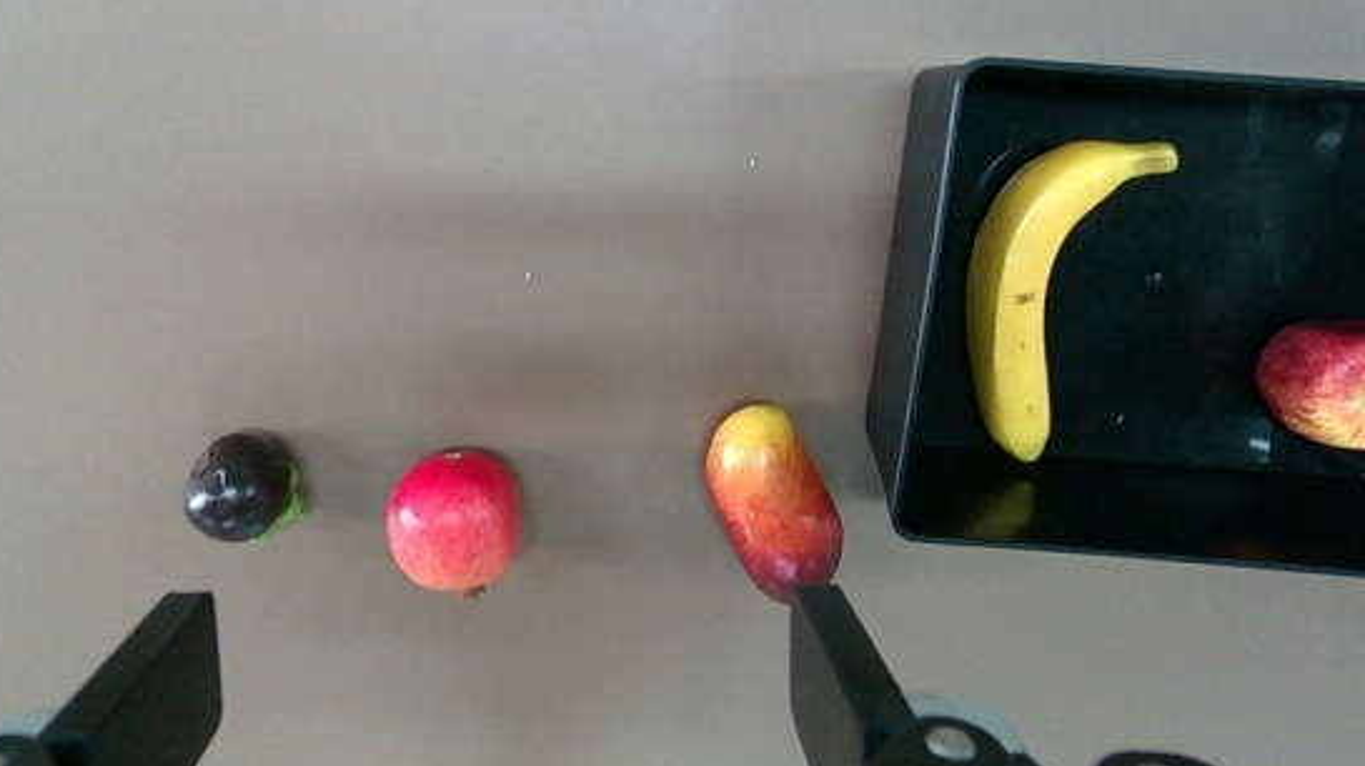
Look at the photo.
Query: Picture a shutter sliding up over the image from the bottom. Which gets covered first: the banana at (1060, 183) or the apple at (1311, 364)?
Result: the apple
Query: From the viewpoint of someone standing in front of the camera but facing toward the lens, on which side, right or left, does the pomegranate at (454, 501) sit relative to the apple at (1311, 364)?
Result: right
Query: One person says the apple at (1311, 364) is left of the banana at (1060, 183) in the camera view; another says right. Which word did the mistaken person use: right or left?
Result: left
Query: Which side of the banana at (1060, 183) would I tap, right or left as seen in the image, to move it farther from the pomegranate at (454, 501)?
Result: left
